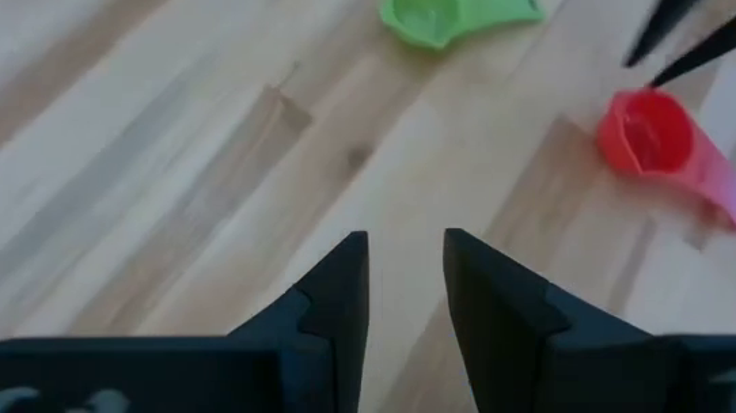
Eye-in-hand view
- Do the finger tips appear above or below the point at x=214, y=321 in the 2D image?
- above
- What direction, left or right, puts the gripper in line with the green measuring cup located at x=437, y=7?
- right
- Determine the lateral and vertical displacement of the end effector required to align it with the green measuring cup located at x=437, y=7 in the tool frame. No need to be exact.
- right: 4 centimetres, up: 6 centimetres
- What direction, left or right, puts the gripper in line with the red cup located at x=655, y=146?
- right
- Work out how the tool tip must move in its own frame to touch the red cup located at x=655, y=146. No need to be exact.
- right: 20 centimetres, down: 3 centimetres, forward: 20 centimetres
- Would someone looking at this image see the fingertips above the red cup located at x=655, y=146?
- no
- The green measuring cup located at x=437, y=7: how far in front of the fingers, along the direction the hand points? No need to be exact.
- ~24 centimetres
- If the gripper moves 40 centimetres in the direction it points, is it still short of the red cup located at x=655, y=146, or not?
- no
